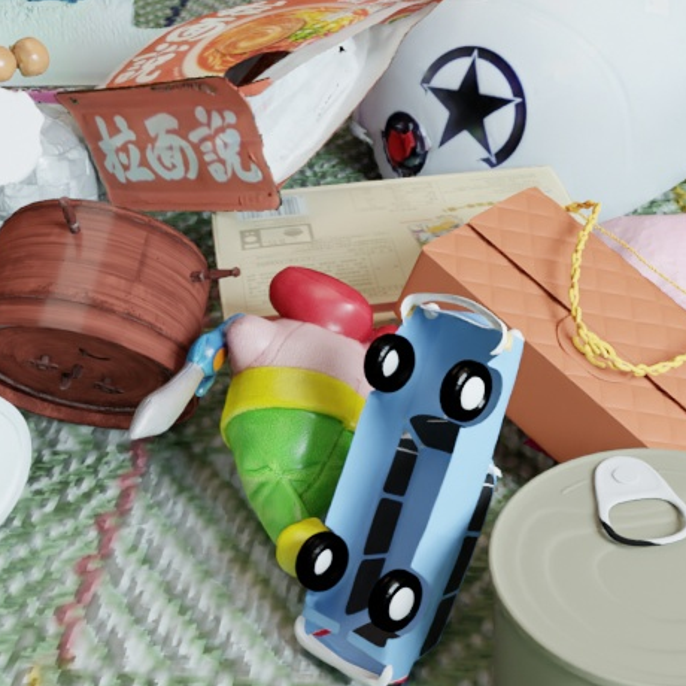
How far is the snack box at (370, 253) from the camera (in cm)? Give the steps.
Edges: (212, 231), (570, 200)
Physical size ≈ 19.8 cm
Apparent size = sqrt((570 - 212)^2 + (231 - 200)^2) = 359 px
Focal length ≈ 1370 px
Depth = focal length * physical size / apparent size = 1370 * 19.8 / 359 = 75.6 cm
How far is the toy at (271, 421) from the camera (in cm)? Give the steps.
Edges: (304, 267), (290, 575)
Physical size ≈ 13.8 cm
Apparent size = sqrt((304 - 290)^2 + (575 - 267)^2) = 308 px
Depth = focal length * physical size / apparent size = 1370 * 13.8 / 308 = 61.4 cm
